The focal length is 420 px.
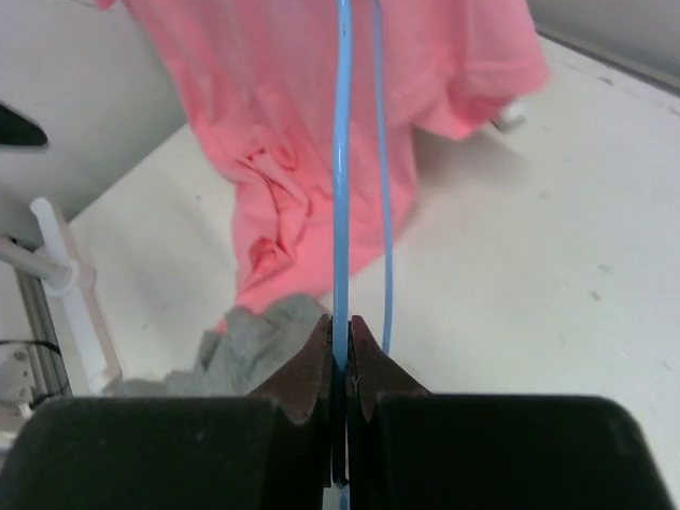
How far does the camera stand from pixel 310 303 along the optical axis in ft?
1.299

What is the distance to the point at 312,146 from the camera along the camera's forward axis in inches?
18.60

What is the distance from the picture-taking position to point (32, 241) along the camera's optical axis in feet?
2.402

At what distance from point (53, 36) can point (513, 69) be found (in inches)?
24.21

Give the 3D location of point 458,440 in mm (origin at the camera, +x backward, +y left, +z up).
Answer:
(-32, -9, -14)

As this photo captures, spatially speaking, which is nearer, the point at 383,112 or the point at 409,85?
the point at 409,85

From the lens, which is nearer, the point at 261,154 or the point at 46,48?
the point at 261,154

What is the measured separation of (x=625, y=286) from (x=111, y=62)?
72.3 centimetres

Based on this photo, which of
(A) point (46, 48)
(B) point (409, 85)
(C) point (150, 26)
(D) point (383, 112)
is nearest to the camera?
(B) point (409, 85)

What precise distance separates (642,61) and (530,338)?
1.135 ft

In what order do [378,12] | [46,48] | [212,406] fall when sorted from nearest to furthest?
[212,406] → [378,12] → [46,48]

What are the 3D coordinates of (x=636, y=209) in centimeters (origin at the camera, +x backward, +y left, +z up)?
(-37.0, -26.3, 4.1)

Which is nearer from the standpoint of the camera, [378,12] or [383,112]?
[378,12]

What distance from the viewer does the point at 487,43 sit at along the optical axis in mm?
280

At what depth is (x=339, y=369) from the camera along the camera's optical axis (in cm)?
9.6

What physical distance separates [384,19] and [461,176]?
19.5 centimetres

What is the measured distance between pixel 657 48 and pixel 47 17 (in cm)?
74.1

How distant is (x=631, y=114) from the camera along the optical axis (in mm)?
408

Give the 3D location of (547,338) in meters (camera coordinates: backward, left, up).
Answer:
(-0.350, -0.174, -0.070)

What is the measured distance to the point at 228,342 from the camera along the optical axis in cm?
37.5

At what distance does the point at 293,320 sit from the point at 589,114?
1.181 ft

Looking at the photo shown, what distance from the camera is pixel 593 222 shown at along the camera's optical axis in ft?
1.239

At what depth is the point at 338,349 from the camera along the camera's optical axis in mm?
108
